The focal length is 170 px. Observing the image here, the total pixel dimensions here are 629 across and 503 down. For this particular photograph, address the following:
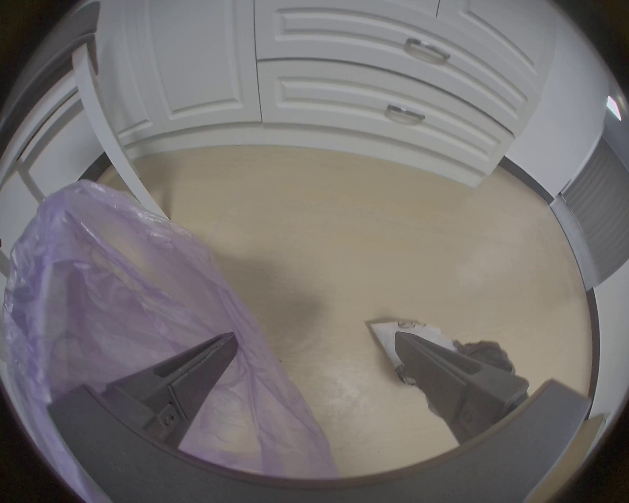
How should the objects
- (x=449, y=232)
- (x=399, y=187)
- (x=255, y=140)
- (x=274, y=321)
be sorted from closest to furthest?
(x=274, y=321) → (x=449, y=232) → (x=399, y=187) → (x=255, y=140)

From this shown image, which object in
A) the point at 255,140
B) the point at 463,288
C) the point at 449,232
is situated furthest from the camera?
the point at 255,140

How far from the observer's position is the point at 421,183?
442mm

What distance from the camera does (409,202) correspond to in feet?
1.283

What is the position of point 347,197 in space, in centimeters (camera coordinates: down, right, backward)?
(-12.6, 7.8, -38.1)

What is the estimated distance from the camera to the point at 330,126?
42.4 cm

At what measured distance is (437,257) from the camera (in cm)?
31.3

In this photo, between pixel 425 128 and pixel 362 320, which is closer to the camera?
pixel 362 320

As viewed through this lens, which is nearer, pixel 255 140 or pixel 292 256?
pixel 292 256

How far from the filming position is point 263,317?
0.242m

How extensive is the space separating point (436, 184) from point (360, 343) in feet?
1.738

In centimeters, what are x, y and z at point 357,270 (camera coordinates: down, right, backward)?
(3.2, 7.6, -28.9)

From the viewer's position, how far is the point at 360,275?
285 millimetres

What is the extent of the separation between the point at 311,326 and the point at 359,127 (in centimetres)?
51.0

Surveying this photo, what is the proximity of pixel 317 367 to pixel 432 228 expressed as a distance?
0.379 m

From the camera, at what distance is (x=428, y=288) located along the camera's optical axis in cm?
27.6

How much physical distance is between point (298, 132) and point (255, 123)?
5.40 inches

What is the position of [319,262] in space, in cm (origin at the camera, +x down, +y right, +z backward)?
(1.8, 1.1, -29.3)

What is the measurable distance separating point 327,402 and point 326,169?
500 millimetres

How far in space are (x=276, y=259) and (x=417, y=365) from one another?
0.257 m

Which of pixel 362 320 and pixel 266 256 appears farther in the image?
pixel 266 256

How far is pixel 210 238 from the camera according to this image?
0.304m

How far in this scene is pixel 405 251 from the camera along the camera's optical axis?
31.5cm
